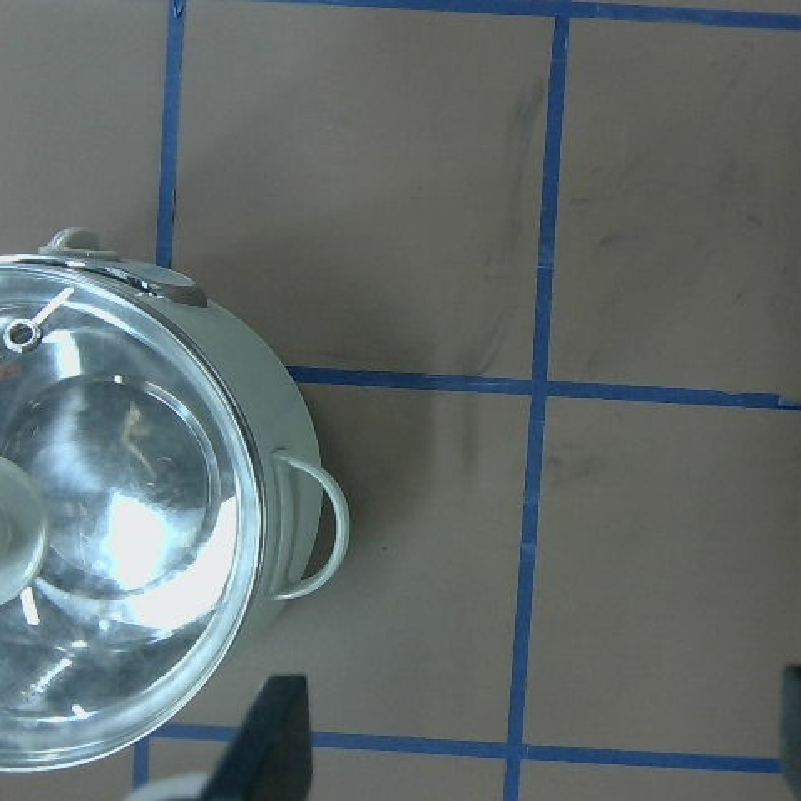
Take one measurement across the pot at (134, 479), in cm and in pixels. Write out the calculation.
Actual span ≈ 23.1 cm
Edges: (146, 265), (146, 733)
Apparent span = 733 − 265 = 468 px
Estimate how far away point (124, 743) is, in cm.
36.1
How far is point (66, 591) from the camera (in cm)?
41.9
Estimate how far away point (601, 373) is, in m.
0.490
